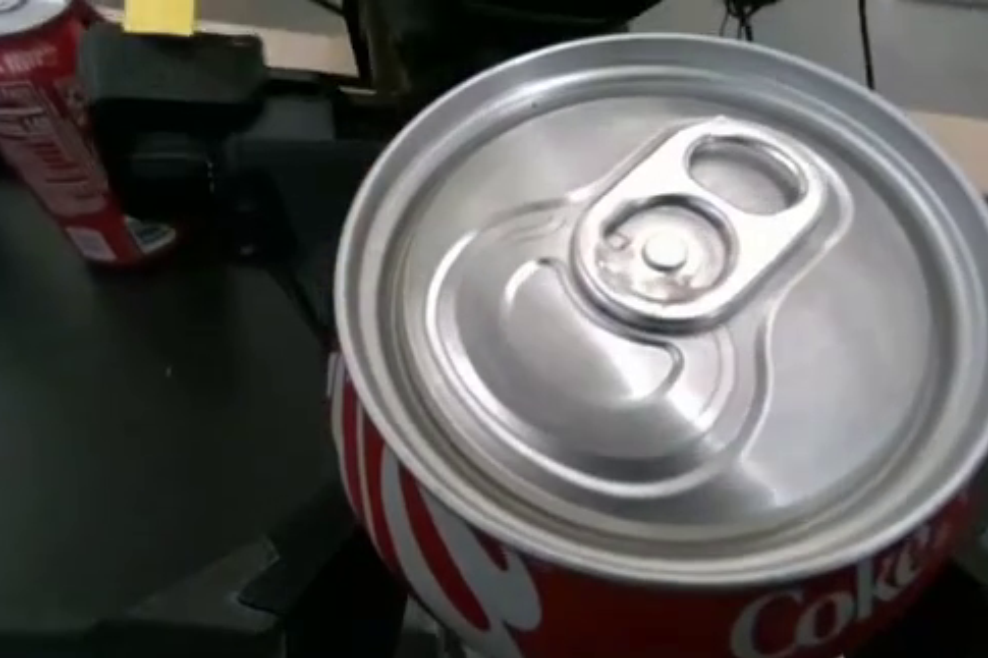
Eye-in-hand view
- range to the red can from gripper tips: 5.0cm.
